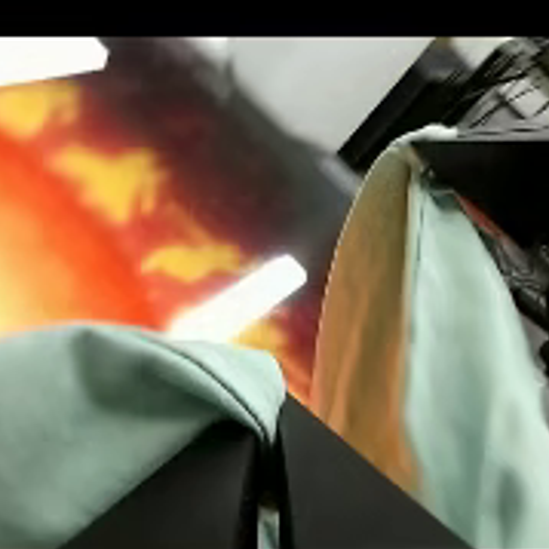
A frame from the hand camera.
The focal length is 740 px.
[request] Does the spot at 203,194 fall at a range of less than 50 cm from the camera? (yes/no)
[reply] no
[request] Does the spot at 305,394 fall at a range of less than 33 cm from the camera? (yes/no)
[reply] no
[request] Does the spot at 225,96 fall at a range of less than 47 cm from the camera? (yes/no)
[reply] no
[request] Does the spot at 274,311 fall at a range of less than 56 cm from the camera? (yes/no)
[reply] no
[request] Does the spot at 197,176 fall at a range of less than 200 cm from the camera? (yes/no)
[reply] yes
